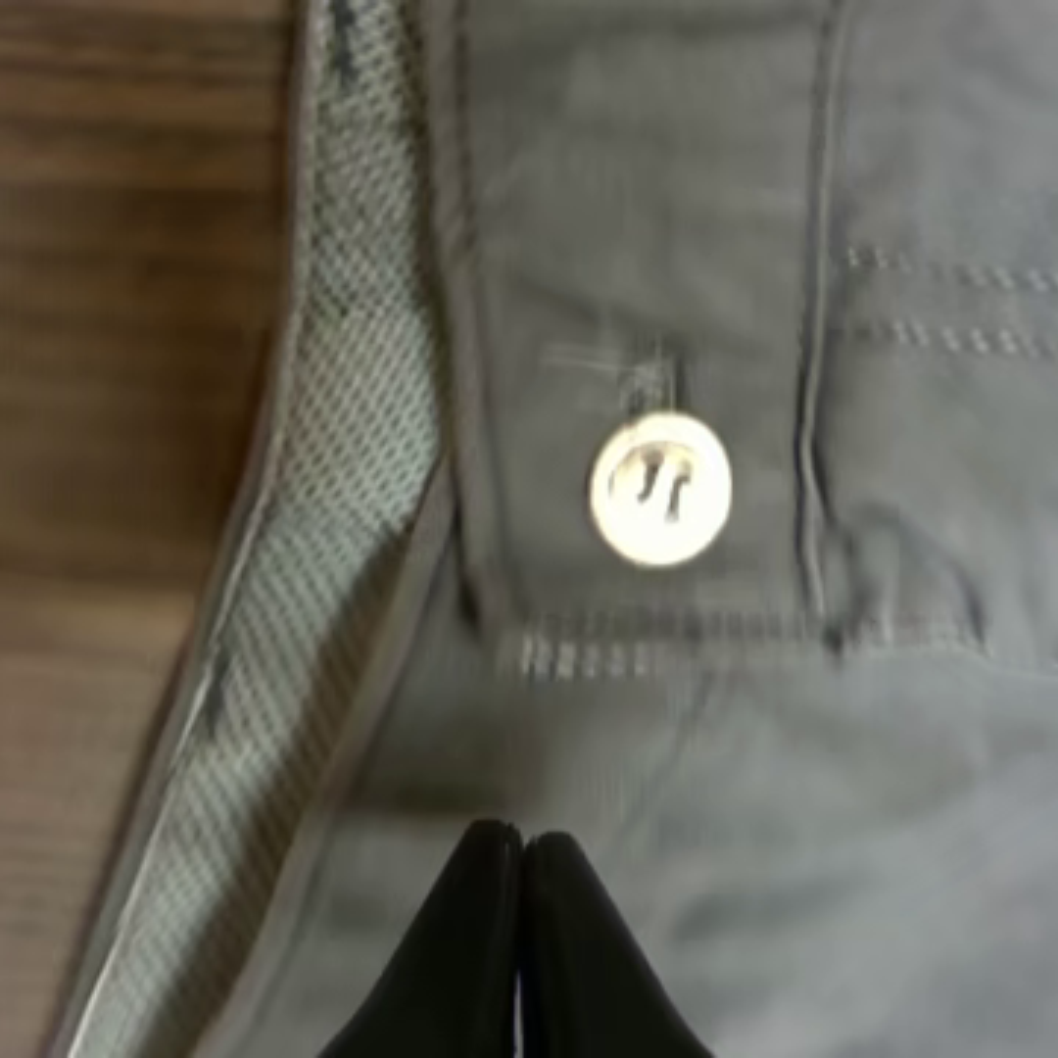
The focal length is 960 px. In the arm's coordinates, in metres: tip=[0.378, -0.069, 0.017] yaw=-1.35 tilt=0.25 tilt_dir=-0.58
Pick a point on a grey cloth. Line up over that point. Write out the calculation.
Grey cloth: pixel (988, 759)
Spot straight below the gripper: (488, 760)
Error right in the picture ≈ 0.067 m
Error up in the picture ≈ -0.005 m
Picture right, in the arm's axes = (cos(yaw), sin(yaw)) = (cos(-1.35), sin(-1.35)) = (0.219, -0.976)
Picture up, in the arm's axes = (-sin(yaw), cos(yaw)) = (0.976, 0.219)
Move = error right * picture right + error up * picture up = 0.067 * (0.219, -0.976) + (-0.005) * (0.976, 0.219) = (0.010, -0.066) m
Target = tip + move = (0.378, -0.069) + (0.010, -0.066) = (0.388, -0.135) m
Length of the move = sqrt(0.010^2 + (-0.066)^2) = 0.067 m
Lined up to begin with (within 0.02 m)? 0.067 >= 0.02, so no
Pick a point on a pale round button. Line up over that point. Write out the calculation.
Pale round button: pixel (662, 468)
Spot straight below the gripper: (488, 760)
Error right in the picture ≈ 0.020 m
Error up in the picture ≈ 0.035 m
Picture right, in the arm's axes = (cos(yaw), sin(yaw)) = (cos(-1.35), sin(-1.35)) = (0.219, -0.976)
Picture up, in the arm's axes = (-sin(yaw), cos(yaw)) = (0.976, 0.219)
Move = error right * picture right + error up * picture up = 0.020 * (0.219, -0.976) + 0.035 * (0.976, 0.219) = (0.039, -0.012) m
Target = tip + move = (0.378, -0.069) + (0.039, -0.012) = (0.417, -0.081) m
Length of the move = sqrt(0.039^2 + (-0.012)^2) = 0.041 m
Lined up to begin with (within 0.02 m)? 0.041 >= 0.02, so no
